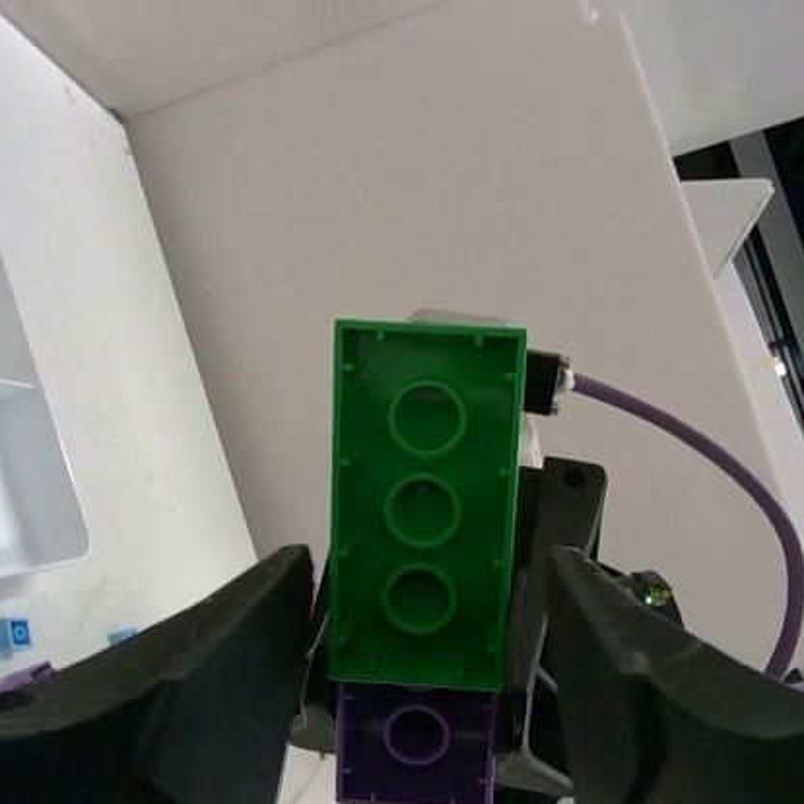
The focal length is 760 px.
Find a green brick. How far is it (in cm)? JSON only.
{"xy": [428, 393], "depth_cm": 12.8}
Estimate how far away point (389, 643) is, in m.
0.135
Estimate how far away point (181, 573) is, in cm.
59.8
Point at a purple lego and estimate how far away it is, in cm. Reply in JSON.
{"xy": [414, 748], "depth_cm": 14.4}
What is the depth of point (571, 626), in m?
0.122
